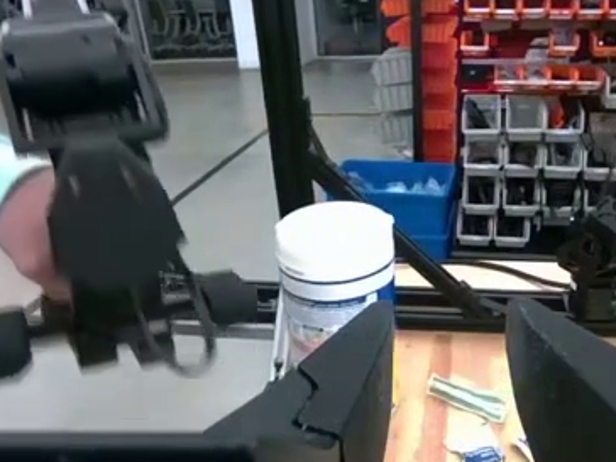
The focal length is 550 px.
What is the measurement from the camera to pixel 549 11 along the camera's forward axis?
6.140 ft

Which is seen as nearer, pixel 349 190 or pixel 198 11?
pixel 349 190

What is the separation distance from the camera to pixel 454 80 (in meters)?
2.360

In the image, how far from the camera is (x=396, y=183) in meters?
2.528

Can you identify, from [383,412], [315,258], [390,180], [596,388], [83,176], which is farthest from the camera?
[390,180]

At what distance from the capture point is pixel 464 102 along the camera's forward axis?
2176mm

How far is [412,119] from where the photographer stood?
8.545 feet

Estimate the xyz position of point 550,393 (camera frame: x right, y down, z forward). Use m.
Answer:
(0.036, 0.024, 0.077)

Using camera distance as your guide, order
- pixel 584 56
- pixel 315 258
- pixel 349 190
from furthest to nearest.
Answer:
pixel 584 56, pixel 349 190, pixel 315 258

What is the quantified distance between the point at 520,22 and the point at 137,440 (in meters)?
2.228

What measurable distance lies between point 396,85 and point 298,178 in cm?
211.2

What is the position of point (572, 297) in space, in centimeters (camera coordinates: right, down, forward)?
(32.9, 8.2, 63.7)

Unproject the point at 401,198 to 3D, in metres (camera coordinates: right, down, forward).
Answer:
(0.394, -0.133, 2.228)

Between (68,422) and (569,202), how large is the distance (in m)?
1.963

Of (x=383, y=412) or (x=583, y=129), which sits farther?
(x=583, y=129)

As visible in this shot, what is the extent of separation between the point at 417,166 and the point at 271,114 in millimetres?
1965

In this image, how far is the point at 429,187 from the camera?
2.412 m

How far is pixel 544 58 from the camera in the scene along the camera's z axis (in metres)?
1.988

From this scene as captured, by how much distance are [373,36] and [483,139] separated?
393.1 centimetres

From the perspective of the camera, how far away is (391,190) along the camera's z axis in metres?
2.393

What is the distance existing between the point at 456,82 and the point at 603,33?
2.047ft

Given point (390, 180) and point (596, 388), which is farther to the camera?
point (390, 180)

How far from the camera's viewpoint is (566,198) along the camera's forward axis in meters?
2.122
